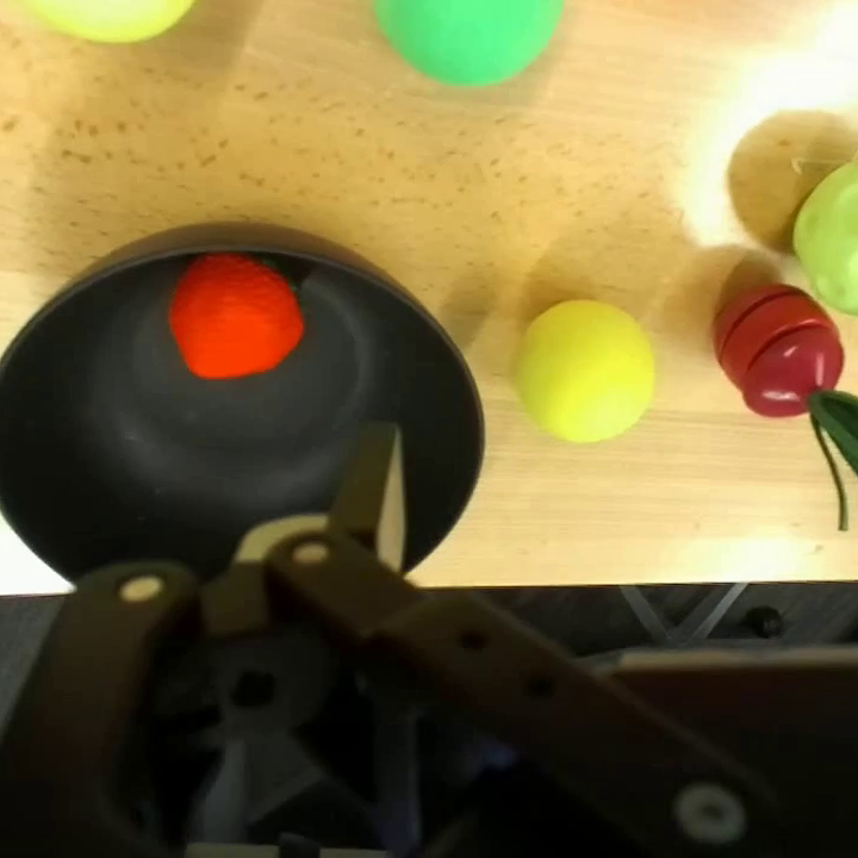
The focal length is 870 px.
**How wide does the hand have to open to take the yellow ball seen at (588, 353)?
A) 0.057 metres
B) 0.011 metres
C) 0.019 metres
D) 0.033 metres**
A

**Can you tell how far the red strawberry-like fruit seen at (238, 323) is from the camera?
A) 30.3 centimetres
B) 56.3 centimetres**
A

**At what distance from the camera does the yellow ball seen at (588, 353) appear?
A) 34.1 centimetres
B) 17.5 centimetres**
A

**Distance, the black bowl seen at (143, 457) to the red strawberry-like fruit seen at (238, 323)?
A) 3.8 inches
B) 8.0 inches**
A

